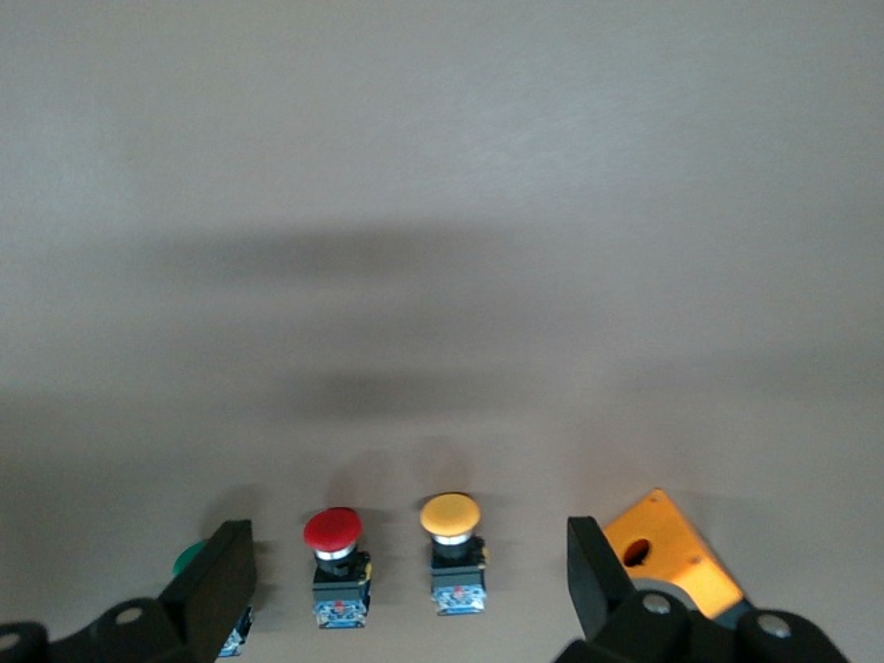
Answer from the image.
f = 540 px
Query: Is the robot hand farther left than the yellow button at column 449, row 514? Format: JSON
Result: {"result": true}
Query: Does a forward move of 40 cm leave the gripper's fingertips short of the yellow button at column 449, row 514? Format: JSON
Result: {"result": false}
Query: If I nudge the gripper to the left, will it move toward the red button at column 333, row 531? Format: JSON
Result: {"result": true}
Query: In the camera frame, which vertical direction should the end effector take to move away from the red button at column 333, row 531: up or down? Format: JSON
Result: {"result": "up"}
